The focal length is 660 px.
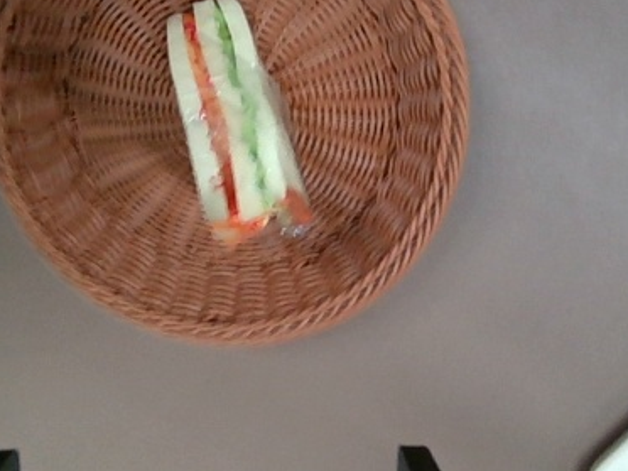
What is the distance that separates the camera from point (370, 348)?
48.9 centimetres

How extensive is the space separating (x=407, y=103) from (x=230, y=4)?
0.409 ft

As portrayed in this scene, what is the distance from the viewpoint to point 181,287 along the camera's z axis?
17.59 inches

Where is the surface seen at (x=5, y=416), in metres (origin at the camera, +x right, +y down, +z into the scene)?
(-0.246, 0.144, 0.523)

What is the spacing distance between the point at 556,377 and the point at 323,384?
17.1 cm

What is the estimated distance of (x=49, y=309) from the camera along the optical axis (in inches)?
19.36

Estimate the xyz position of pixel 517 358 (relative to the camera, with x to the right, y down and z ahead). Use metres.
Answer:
(0.148, 0.089, 0.487)

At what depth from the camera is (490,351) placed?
48.6 centimetres

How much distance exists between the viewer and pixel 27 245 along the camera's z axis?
0.476m

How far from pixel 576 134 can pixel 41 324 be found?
40.9 cm

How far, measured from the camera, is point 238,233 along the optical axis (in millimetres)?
333

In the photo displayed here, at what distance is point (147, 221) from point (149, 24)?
0.439ft

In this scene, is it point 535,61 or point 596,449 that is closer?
point 535,61

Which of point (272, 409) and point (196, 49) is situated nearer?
point (196, 49)

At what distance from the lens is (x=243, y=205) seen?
325mm

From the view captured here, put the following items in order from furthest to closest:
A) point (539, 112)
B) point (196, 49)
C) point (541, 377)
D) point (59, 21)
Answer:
point (541, 377), point (539, 112), point (59, 21), point (196, 49)

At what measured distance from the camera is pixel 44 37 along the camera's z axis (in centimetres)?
39.7

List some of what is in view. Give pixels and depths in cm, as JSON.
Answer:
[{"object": "basket", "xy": [78, 88], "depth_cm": 42.5}, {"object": "sandwich", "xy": [235, 122], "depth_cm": 34.2}]
